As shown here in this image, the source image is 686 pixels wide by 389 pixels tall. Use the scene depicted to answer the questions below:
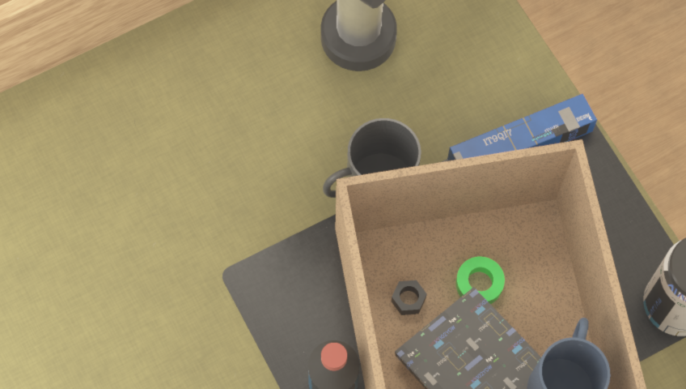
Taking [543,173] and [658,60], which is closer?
[543,173]

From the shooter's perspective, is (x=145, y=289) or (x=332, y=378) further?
(x=145, y=289)

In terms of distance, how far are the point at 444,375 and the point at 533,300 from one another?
0.166m

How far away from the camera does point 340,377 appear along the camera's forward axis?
69.63 inches

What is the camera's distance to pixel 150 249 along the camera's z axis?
1946 mm

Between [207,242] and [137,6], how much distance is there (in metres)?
0.333

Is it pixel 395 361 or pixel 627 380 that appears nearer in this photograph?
pixel 627 380

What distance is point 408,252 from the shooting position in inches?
76.56

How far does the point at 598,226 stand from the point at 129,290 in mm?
595

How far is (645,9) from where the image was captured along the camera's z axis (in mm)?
3142

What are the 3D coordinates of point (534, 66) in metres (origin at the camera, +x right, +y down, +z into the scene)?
(0.259, -0.173, 2.049)

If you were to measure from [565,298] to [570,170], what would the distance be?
0.564ft

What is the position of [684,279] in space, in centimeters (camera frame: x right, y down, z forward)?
(40.2, 10.0, 178.2)

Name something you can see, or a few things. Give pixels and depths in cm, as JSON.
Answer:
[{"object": "nut", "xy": [413, 288], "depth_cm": 191.2}, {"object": "box", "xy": [532, 130], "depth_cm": 197.1}]

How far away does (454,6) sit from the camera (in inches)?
81.94

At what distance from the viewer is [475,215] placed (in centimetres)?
196.4

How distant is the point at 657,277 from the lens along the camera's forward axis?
72.54 inches

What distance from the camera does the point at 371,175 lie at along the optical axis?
1803mm
